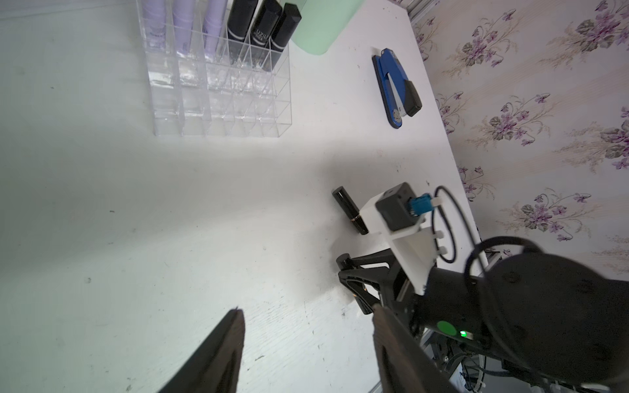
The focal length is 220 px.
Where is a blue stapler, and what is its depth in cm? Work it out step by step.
Location: (400, 97)
Opposite edges: (384, 49), (405, 114)
Size in pixels = √((405 - 384)² + (114 - 49)²) = 68 px
Real size ≈ 14.1 cm
Depth = focal length · real size / size in pixels = 220 · 14.1 / 68 = 45.6 cm
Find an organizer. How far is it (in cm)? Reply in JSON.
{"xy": [193, 92], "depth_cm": 25.6}
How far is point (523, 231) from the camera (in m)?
0.59
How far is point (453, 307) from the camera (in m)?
0.19
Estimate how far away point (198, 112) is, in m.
0.25
